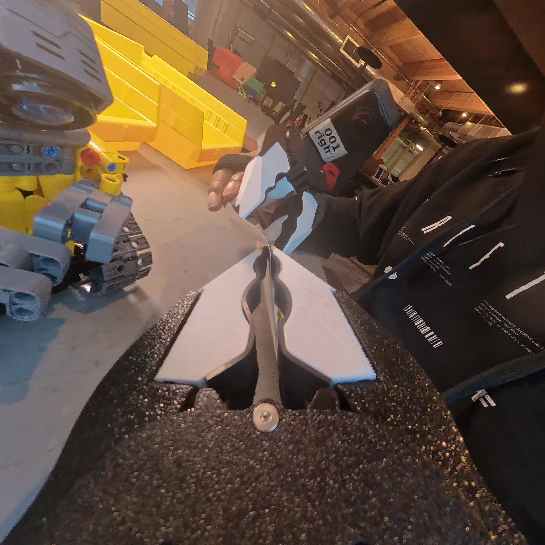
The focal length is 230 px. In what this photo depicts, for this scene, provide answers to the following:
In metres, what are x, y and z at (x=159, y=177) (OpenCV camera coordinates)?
(-0.173, -0.145, 0.350)

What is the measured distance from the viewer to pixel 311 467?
0.146 feet

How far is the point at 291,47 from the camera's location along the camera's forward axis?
15.735 ft

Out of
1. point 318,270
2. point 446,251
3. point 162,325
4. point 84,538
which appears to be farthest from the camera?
point 318,270

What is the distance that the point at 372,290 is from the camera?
300mm

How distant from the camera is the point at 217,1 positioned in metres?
3.75

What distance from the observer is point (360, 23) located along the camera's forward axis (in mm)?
4840

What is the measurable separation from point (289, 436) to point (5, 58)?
123mm

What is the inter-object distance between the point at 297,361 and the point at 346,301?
0.117 ft

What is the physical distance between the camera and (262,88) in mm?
3942

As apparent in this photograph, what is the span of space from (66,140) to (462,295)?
1.051 ft

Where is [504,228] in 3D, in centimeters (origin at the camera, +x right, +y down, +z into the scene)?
(22.8, -4.4, 22.5)

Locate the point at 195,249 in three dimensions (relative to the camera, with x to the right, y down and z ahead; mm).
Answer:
(-93, -28, 277)

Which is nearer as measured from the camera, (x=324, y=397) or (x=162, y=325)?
(x=324, y=397)

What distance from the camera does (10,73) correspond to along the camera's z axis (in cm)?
6.6

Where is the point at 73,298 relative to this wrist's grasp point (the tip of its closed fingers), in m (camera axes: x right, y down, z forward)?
(-0.145, 0.033, 0.013)

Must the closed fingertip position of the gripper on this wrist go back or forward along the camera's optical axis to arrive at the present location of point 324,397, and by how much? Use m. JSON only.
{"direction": "back", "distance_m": 0.093}

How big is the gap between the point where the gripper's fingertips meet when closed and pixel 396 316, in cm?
19.3

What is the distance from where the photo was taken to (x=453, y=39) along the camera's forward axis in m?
3.00

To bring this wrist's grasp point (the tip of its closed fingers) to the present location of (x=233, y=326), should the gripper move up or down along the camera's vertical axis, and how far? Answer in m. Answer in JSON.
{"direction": "down", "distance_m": 0.033}

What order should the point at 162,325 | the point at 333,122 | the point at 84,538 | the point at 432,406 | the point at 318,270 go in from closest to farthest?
the point at 84,538 → the point at 432,406 → the point at 162,325 → the point at 333,122 → the point at 318,270

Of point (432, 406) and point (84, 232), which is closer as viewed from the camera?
point (432, 406)

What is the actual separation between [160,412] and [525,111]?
18.720 ft

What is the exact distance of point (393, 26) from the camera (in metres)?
4.38

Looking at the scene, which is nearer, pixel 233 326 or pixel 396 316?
pixel 233 326

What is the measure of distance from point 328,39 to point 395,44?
4.542 ft

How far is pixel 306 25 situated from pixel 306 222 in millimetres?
6679
